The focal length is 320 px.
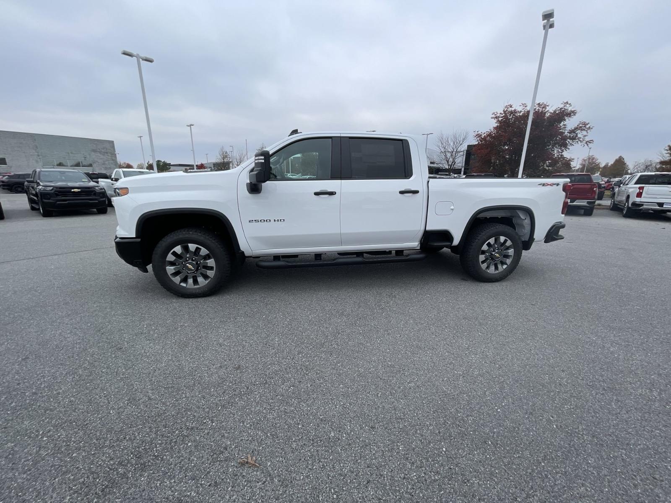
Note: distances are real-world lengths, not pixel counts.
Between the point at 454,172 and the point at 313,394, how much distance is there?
7312 mm

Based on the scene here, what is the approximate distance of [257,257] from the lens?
4.63 metres

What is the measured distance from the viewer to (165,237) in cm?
387

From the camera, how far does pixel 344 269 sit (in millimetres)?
5254

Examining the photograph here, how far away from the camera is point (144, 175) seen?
385 centimetres

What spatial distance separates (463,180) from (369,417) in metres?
3.33

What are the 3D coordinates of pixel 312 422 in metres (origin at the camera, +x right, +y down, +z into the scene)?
(-0.15, 1.11, 2.05)

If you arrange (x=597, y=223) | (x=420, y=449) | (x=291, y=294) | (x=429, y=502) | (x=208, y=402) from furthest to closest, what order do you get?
1. (x=597, y=223)
2. (x=291, y=294)
3. (x=208, y=402)
4. (x=420, y=449)
5. (x=429, y=502)

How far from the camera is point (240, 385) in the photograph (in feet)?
7.88

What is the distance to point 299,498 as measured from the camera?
158 cm

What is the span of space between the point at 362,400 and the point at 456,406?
25.4 inches

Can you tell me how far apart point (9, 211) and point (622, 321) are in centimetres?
1949

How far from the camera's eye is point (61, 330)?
10.5ft

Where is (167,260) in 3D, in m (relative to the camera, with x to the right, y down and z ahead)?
(-2.07, 0.12, 3.89)

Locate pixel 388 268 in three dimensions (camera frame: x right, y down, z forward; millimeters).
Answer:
(883, 292, 5297)

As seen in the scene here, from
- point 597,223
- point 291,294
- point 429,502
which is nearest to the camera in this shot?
point 429,502

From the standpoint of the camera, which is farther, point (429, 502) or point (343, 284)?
point (343, 284)

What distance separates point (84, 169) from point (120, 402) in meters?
65.0

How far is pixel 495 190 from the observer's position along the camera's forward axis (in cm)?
438

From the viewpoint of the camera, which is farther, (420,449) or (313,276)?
(313,276)

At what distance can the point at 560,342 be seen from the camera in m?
2.99

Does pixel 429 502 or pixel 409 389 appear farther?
pixel 409 389

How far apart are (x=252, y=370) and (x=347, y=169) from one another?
8.72 feet
